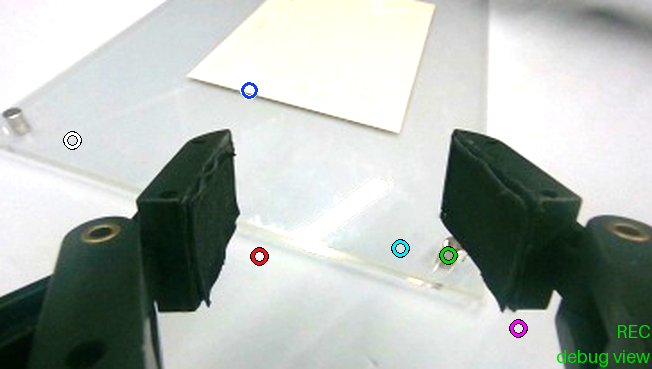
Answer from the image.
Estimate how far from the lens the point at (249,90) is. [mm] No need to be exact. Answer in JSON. {"estimate_mm": 232}
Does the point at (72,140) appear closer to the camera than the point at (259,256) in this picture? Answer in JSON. {"estimate": false}
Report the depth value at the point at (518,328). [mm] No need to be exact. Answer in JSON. {"estimate_mm": 146}
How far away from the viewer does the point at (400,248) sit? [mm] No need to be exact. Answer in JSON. {"estimate_mm": 166}
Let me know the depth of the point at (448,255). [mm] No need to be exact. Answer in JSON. {"estimate_mm": 165}
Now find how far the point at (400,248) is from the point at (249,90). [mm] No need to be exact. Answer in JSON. {"estimate_mm": 131}
